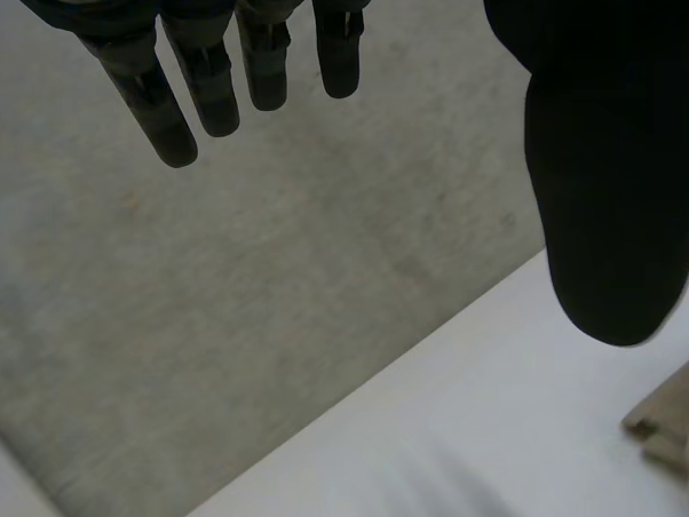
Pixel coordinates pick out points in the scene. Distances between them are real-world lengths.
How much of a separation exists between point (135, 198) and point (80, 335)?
20.3cm

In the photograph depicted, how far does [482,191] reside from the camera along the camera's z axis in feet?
2.34

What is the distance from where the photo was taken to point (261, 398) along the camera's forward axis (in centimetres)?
65.7

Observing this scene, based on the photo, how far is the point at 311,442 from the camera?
60.3 cm

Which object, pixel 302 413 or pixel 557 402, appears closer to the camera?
pixel 557 402

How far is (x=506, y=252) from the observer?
2.361 feet

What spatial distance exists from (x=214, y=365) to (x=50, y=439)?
0.24 meters

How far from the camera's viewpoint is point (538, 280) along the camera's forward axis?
624mm

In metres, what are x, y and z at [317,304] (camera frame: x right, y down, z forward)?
(-0.040, 0.069, 0.670)

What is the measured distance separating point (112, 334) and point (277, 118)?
0.38 metres

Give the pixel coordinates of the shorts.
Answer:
[687,428]

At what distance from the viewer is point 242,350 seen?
653 mm

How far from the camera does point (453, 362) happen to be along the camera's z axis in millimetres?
562

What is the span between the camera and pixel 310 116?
0.67 metres

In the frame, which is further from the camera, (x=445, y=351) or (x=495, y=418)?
(x=445, y=351)

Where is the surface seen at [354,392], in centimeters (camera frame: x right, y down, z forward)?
(1.5, 20.1, 66.7)

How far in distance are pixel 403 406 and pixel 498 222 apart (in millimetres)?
346
